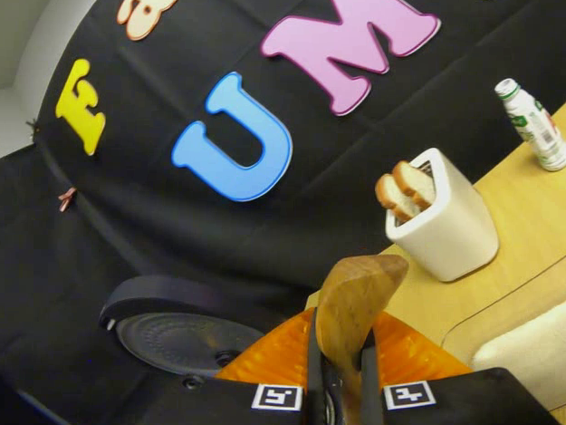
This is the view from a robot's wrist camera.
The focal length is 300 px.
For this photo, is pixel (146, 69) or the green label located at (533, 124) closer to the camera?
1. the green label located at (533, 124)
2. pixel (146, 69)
1
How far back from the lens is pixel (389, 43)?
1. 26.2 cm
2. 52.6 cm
2
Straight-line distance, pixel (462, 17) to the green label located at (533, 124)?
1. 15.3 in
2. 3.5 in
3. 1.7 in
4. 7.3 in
1
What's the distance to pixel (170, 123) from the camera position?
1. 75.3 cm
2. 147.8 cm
1
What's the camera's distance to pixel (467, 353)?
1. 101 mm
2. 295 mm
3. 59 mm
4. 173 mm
2
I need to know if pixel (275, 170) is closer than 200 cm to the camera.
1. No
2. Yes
2
